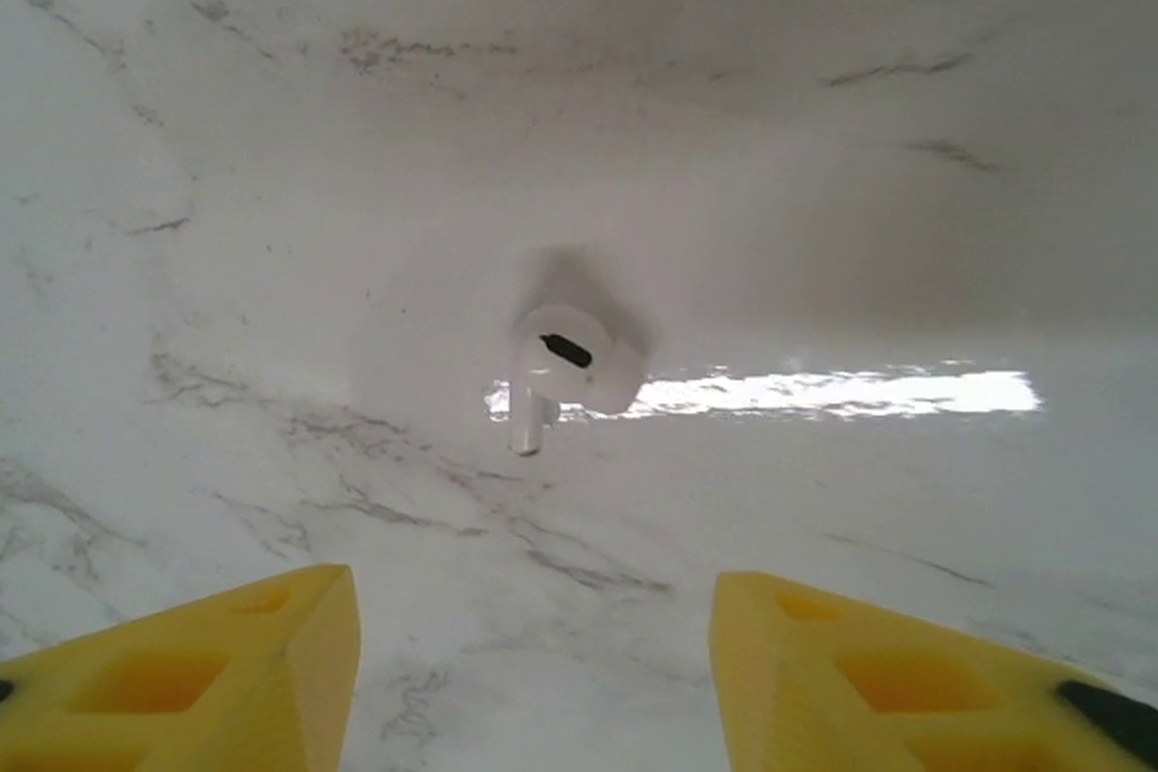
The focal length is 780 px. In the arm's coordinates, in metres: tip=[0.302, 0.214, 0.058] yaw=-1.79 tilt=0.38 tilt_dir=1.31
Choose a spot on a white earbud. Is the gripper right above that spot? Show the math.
White earbud: at (567, 361)
Spot straight below the gripper: (637, 408)
Offset right in the image ≈ -0.008 m
Offset up in the image ≈ 0.014 m
Image right, in the arm's axes = (cos(yaw), sin(yaw)) = (cos(-1.79), sin(-1.79)) = (-0.217, -0.976)
Image up, in the arm's axes = (-sin(yaw), cos(yaw)) = (0.976, -0.217)
Move = offset right × image right + offset up × image up = -0.008 × (-0.217, -0.976) + 0.014 × (0.976, -0.217) = (0.015, 0.005) m
Goal = tip + move = (0.302, 0.214) + (0.015, 0.005) = (0.317, 0.219) m
Distance to move = √(0.015² + 0.005²) = 0.016 m
Lined up (within 0.02 m)? 0.016 < 0.02, so yes
